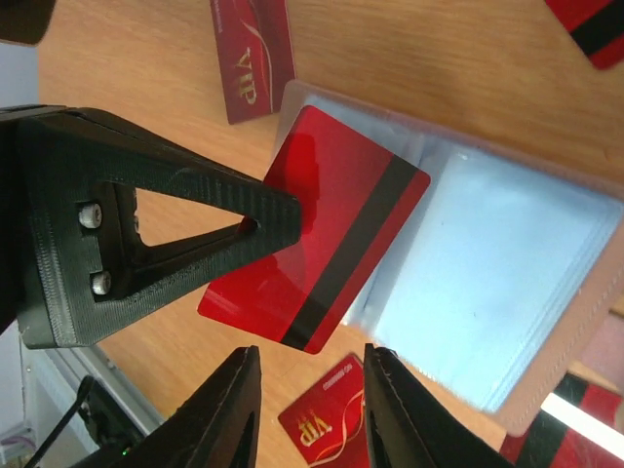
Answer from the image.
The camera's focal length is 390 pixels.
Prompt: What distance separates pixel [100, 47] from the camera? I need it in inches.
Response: 11.8 inches, roughly.

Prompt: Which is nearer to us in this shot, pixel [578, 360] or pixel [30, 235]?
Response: It's pixel [30, 235].

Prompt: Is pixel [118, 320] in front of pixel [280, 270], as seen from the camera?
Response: yep

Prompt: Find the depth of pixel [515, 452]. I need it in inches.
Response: That's 6.3 inches.

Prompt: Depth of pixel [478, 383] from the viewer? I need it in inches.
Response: Roughly 6.1 inches from the viewpoint.

